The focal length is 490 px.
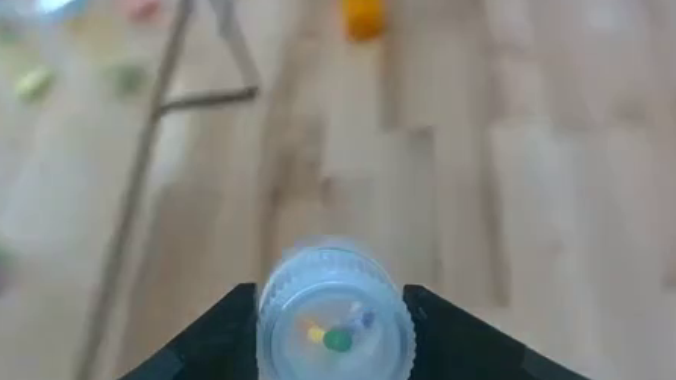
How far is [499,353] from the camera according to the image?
74 millimetres

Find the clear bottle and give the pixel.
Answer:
(337, 344)

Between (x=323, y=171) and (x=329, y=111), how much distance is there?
66 mm

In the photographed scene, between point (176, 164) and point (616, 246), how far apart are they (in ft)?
1.141

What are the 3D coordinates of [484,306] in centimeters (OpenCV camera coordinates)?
(9.4, 7.6, 32.4)

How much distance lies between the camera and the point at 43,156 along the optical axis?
10.25 inches

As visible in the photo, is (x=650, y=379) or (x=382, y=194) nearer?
(x=650, y=379)

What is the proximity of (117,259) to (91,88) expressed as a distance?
12.3 cm

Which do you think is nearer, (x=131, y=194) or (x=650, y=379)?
(x=131, y=194)

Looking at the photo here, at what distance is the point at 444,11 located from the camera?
48.7 centimetres

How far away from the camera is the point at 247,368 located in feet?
0.274

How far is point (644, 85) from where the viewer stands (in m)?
0.402

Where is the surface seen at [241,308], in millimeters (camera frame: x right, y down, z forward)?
(-18, 22, 89)

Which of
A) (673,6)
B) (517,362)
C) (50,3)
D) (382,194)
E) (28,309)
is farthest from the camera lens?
(673,6)

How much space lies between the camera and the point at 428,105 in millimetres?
427

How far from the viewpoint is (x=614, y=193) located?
35.5 cm

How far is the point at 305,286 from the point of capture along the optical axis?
0.088 metres

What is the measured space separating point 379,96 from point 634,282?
237 millimetres
